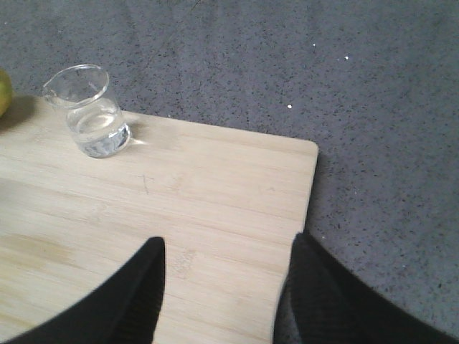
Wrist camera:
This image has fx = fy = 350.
> For the fingertips to meet the lemon, what sideways, vertical and forward/back shift is required? Measure in centimeters. Reply in plain English.
Relative to the gripper's fingertips, the lemon is positioned 20.0 cm left, 2.9 cm up and 22.6 cm forward.
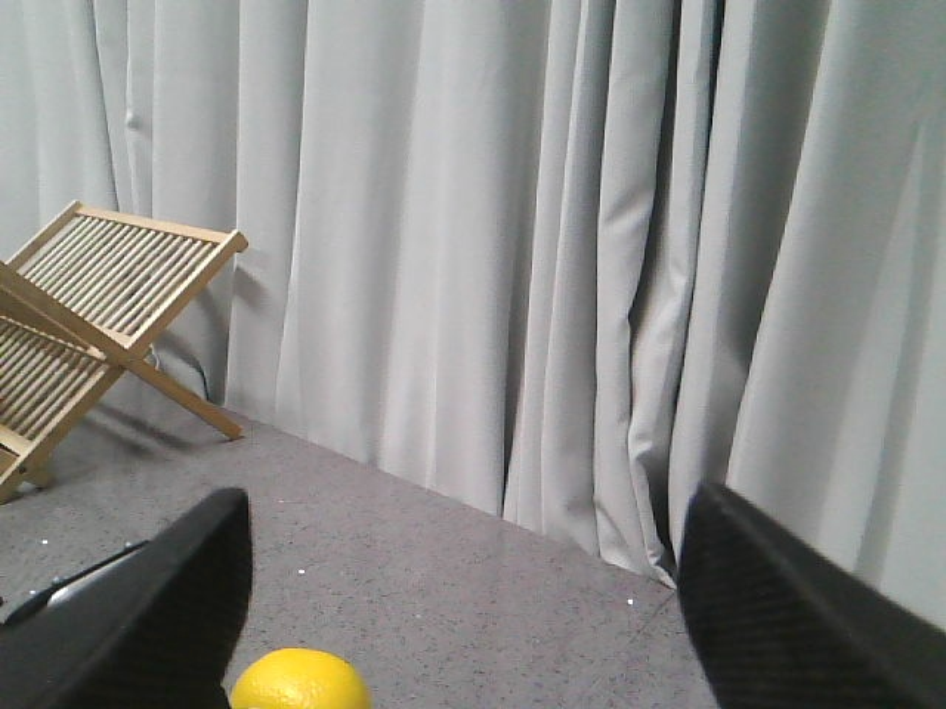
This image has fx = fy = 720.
> For the fingertips to meet the lemon, what sideways, vertical and forward/back shift is required? Measure in centimeters. Reply in plain English.
Relative to the gripper's fingertips, the lemon is positioned 10.4 cm left, 26.1 cm down and 22.9 cm forward.
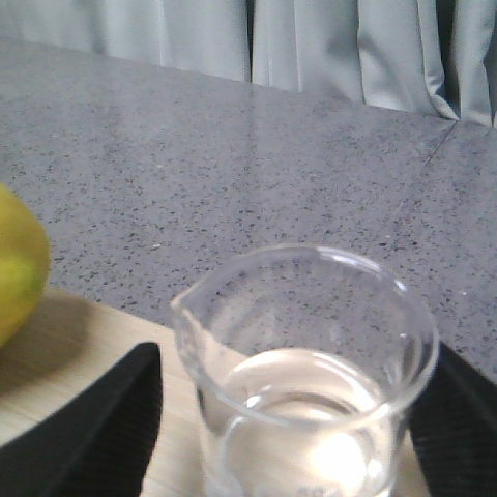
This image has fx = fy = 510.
> For the fingertips to meet the lemon, what sideways, vertical and forward/back shift is required? Measure in centimeters. Reply in plain English.
Relative to the gripper's fingertips, the lemon is positioned 7.8 cm left, 2.2 cm up and 3.0 cm forward.
